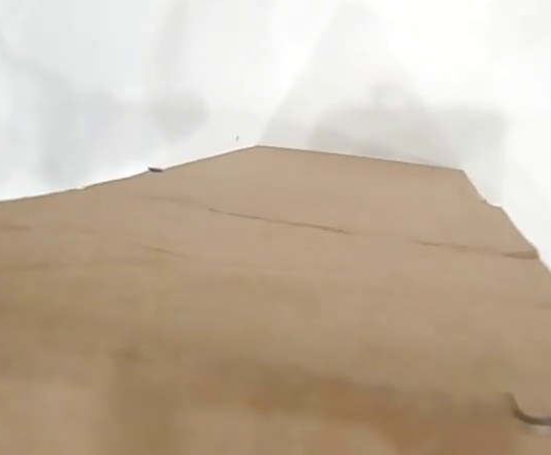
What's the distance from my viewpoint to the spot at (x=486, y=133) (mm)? About 173 mm from the camera.
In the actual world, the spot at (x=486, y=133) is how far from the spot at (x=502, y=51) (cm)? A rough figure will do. The distance is about 3 cm.
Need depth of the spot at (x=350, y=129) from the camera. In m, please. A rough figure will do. The depth is 0.19 m.
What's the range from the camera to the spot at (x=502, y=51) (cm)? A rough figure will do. Approximately 17 cm.
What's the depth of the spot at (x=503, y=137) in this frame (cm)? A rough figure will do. Around 17 cm.
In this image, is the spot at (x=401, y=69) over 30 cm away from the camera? No
